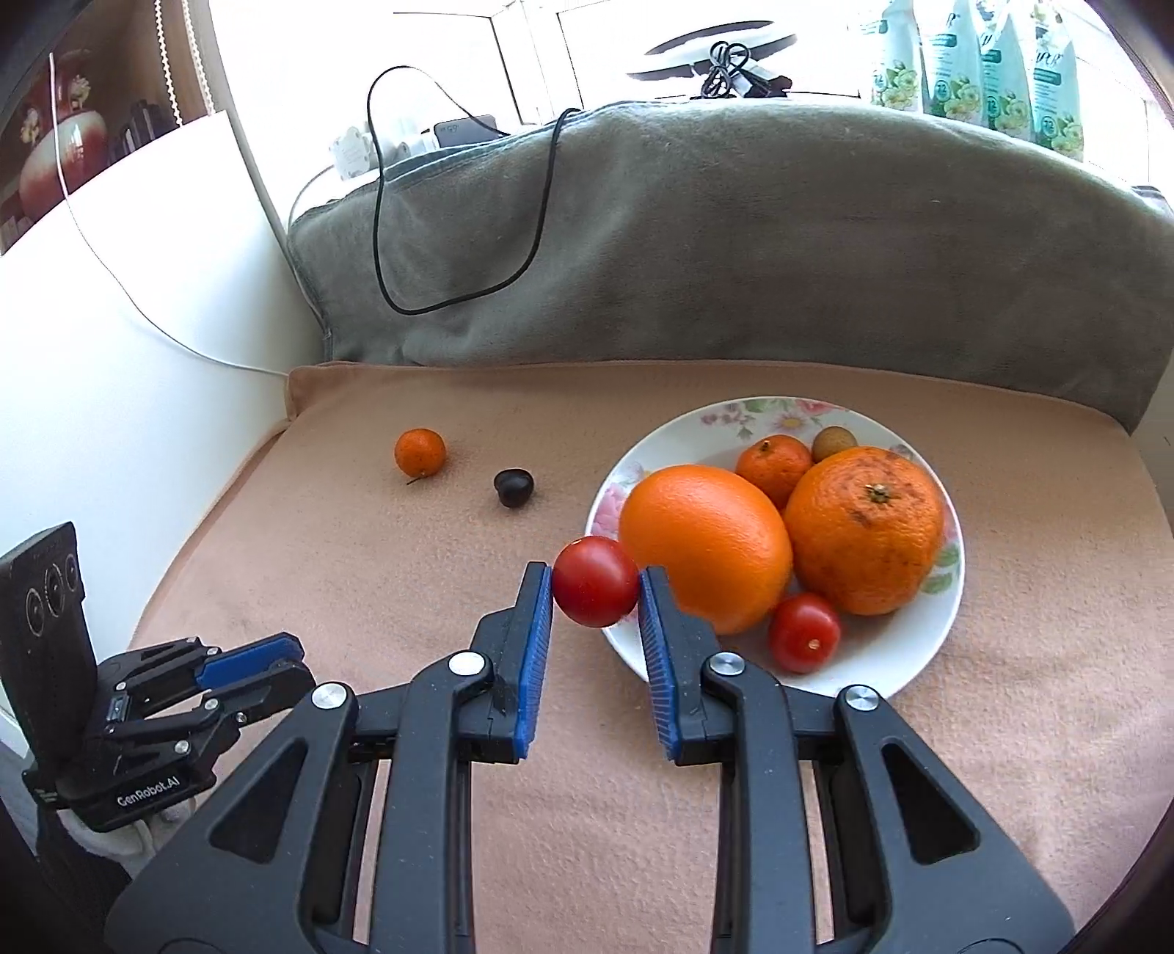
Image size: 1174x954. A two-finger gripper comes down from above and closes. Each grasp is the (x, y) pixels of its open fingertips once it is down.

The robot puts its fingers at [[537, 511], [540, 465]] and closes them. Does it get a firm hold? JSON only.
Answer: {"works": false, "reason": "slips"}

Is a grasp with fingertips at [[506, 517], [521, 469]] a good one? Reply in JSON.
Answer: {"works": true}

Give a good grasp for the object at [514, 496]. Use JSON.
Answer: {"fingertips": [[473, 496], [564, 485]]}

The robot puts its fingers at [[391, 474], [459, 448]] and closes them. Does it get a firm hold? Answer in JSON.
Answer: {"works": true}

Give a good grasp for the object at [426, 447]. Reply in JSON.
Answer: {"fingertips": [[394, 467], [457, 448]]}

